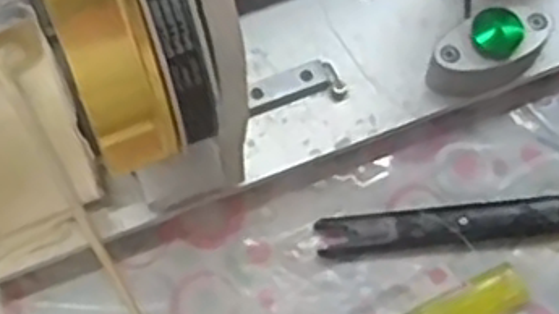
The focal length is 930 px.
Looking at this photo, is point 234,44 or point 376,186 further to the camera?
point 376,186

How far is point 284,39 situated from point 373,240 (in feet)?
0.346

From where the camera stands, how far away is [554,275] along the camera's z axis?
1.401 ft

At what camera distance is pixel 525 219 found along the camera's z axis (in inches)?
16.81

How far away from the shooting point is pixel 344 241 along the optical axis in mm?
424

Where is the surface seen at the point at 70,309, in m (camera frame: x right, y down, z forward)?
(-0.093, 0.068, 0.415)

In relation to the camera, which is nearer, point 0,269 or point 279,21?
point 0,269

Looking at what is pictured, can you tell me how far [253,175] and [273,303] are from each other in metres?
0.058

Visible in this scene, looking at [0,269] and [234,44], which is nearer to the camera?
[234,44]

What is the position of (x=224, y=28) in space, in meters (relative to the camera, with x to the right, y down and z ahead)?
(-0.017, -0.040, 0.285)

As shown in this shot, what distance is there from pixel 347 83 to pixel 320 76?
0.014 metres

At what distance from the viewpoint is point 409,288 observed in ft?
1.389

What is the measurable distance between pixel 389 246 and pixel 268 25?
0.122 meters

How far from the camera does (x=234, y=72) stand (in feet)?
0.983

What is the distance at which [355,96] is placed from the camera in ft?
1.417

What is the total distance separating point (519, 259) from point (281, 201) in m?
0.112

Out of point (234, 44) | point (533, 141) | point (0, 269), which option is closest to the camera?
point (234, 44)

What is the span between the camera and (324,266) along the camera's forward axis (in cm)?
42.3

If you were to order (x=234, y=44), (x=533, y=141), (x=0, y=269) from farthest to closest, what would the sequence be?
(x=533, y=141)
(x=0, y=269)
(x=234, y=44)

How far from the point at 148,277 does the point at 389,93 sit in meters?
0.139

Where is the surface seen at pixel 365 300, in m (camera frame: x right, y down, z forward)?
(0.039, 0.065, 0.423)

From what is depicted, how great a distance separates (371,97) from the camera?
43.1 cm

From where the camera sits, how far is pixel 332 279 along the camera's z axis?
422 mm
